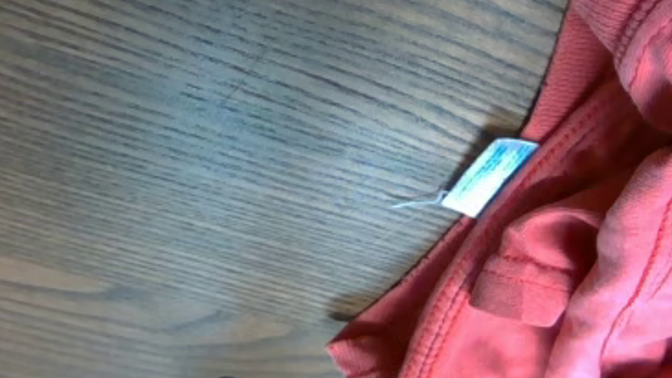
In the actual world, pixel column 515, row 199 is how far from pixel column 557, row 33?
49 millimetres
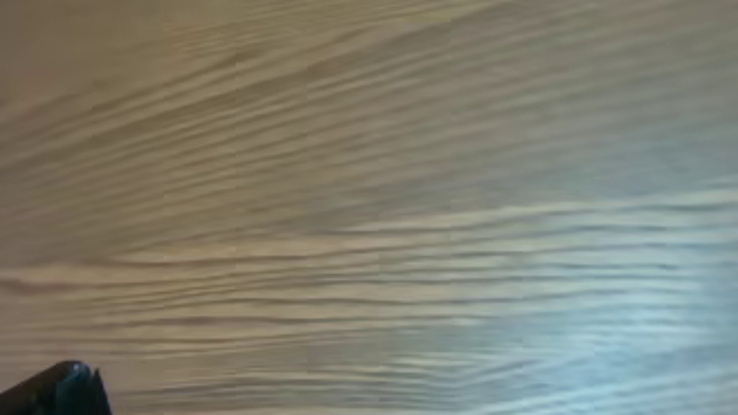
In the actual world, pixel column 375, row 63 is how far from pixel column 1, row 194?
247 millimetres
